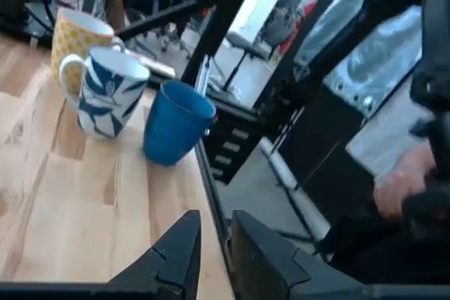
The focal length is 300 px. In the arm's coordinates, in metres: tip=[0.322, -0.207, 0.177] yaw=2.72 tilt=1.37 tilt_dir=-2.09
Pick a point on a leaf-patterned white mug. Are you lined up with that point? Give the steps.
Leaf-patterned white mug: at (109, 92)
Going straight down, the gripper lands: below the image
Error right in the image ≈ -0.083 m
Error up in the image ≈ 0.297 m
Image right, in the arm's axes = (cos(yaw), sin(yaw)) = (cos(2.72), sin(2.72)) = (-0.912, 0.409)
Image up, in the arm's axes = (-sin(yaw), cos(yaw)) = (-0.409, -0.912)
Move = error right * image right + error up * image up = -0.083 * (-0.912, 0.409) + 0.297 * (-0.409, -0.912) = (-0.046, -0.305) m
Goal = tip + move = (0.322, -0.207) + (-0.046, -0.305) = (0.276, -0.512) m
Distance to move = sqrt((-0.046)^2 + (-0.305)^2) = 0.308 m
Lined up (within 0.02 m)? 0.308 >= 0.02, so no
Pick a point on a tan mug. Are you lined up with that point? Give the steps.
Tan mug: at (78, 37)
Going straight down, the gripper lands: below the image
Error right in the image ≈ -0.161 m
Error up in the image ≈ 0.399 m
Image right, in the arm's axes = (cos(yaw), sin(yaw)) = (cos(2.72), sin(2.72)) = (-0.912, 0.409)
Image up, in the arm's axes = (-sin(yaw), cos(yaw)) = (-0.409, -0.912)
Move = error right * image right + error up * image up = -0.161 * (-0.912, 0.409) + 0.399 * (-0.409, -0.912) = (-0.016, -0.430) m
Goal = tip + move = (0.322, -0.207) + (-0.016, -0.430) = (0.306, -0.637) m
Distance to move = sqrt((-0.016)^2 + (-0.430)^2) = 0.430 m
Lined up (within 0.02 m)? 0.430 >= 0.02, so no
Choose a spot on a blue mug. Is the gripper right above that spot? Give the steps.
Blue mug: at (175, 122)
Going straight down, the gripper lands: below the image
Error right in the image ≈ 0.010 m
Error up in the image ≈ 0.297 m
Image right, in the arm's axes = (cos(yaw), sin(yaw)) = (cos(2.72), sin(2.72)) = (-0.912, 0.409)
Image up, in the arm's axes = (-sin(yaw), cos(yaw)) = (-0.409, -0.912)
Move = error right * image right + error up * image up = 0.010 * (-0.912, 0.409) + 0.297 * (-0.409, -0.912) = (-0.131, -0.267) m
Goal = tip + move = (0.322, -0.207) + (-0.131, -0.267) = (0.191, -0.474) m
Distance to move = sqrt((-0.131)^2 + (-0.267)^2) = 0.297 m
Lined up (within 0.02 m)? 0.297 >= 0.02, so no
